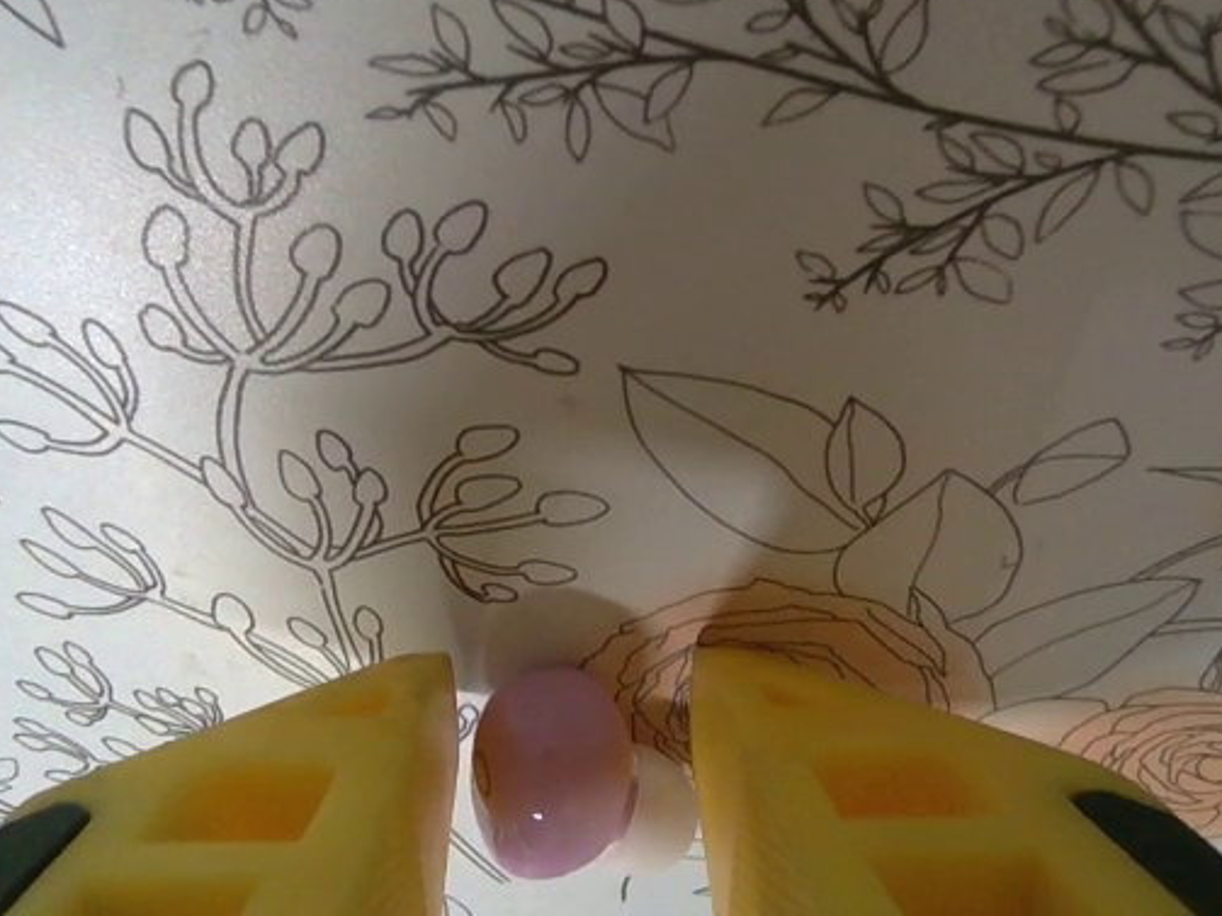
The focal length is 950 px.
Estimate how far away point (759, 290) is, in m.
0.068
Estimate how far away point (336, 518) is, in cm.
8.5
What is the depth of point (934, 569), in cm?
8.2
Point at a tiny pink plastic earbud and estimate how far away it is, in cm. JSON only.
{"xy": [569, 793], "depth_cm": 8.8}
